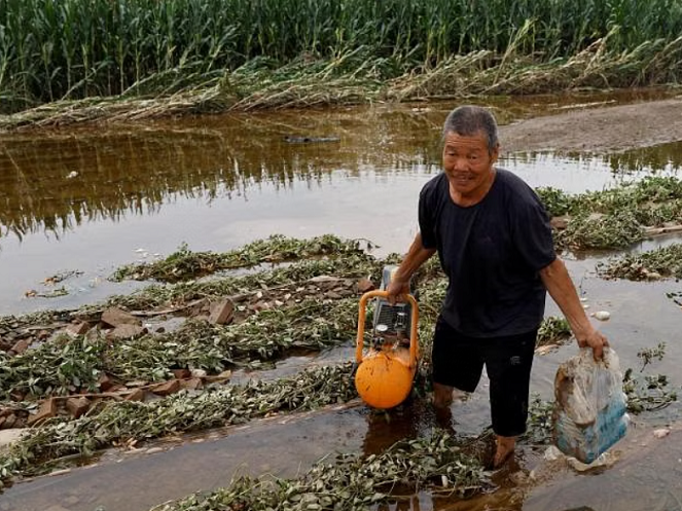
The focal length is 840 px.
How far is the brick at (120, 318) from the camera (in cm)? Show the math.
Edges: (101, 320), (140, 320)
Real size: about 26.2 cm
Size in the image = 140 - 101 = 39 px
Depth = focal length * real size / size in the image = 840 * 26.2 / 39 = 564.3 cm
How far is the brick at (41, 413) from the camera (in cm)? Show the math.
Edges: (27, 418), (57, 404)
Real size: about 17.5 cm
Size in the image = sqrt((57 - 27)^2 + (418 - 404)^2) = 33 px
Depth = focal length * real size / size in the image = 840 * 17.5 / 33 = 445.5 cm
